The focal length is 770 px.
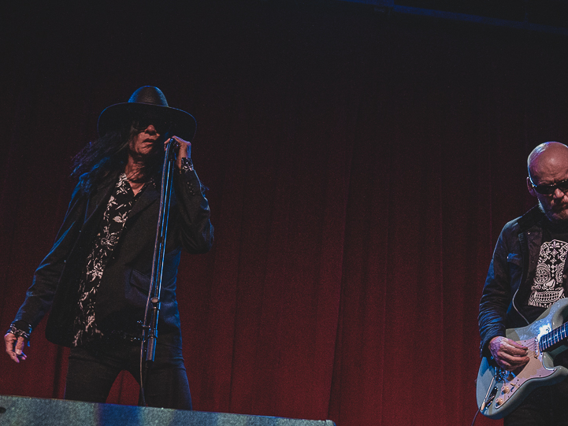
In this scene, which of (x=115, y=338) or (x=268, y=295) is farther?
(x=268, y=295)

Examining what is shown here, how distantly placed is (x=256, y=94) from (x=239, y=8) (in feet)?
2.00

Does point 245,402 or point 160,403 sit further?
point 245,402

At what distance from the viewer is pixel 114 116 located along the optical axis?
9.66ft

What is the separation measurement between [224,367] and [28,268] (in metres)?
1.31

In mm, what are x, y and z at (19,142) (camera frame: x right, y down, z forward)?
(-1630, -424, 4993)

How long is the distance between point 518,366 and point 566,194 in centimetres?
68

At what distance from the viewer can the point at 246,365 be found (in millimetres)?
4589

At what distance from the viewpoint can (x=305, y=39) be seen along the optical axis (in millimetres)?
5317

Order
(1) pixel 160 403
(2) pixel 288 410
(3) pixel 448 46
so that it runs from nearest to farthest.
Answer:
(1) pixel 160 403 → (2) pixel 288 410 → (3) pixel 448 46

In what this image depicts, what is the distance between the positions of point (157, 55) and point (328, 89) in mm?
1136

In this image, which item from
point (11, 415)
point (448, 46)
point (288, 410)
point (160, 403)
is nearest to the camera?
point (11, 415)

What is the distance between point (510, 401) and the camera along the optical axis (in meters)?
2.56

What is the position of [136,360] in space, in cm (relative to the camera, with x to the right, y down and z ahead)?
(-49, 49, 256)

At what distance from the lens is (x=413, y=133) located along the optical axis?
17.1 feet

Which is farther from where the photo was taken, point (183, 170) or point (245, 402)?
point (245, 402)

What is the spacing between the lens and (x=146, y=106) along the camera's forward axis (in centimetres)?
284

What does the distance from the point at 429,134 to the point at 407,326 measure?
1342 millimetres

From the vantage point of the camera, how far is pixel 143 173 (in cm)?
288

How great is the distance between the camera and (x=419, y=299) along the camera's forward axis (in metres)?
4.84

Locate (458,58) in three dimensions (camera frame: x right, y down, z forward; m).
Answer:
(1.22, -1.07, 5.42)

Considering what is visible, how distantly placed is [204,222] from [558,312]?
1273 millimetres

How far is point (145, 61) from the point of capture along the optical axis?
5.19 metres
